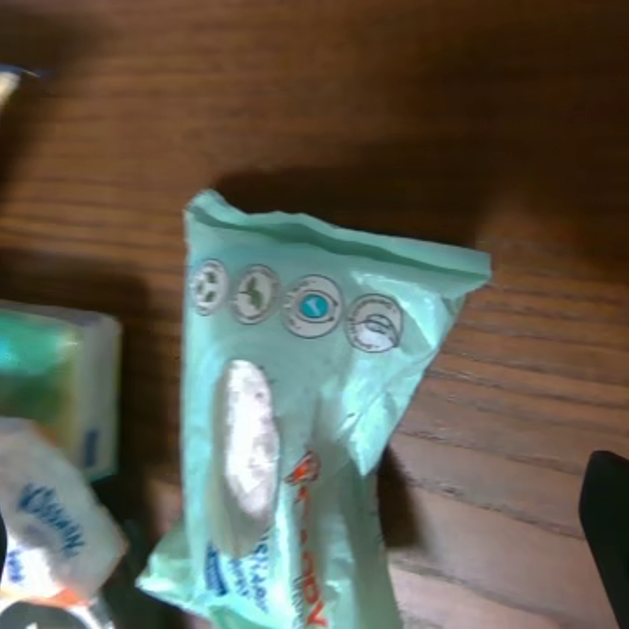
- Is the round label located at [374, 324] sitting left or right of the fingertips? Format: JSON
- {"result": "right"}
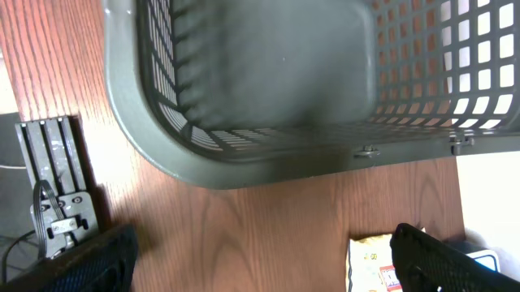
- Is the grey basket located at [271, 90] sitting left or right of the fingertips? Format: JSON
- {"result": "right"}
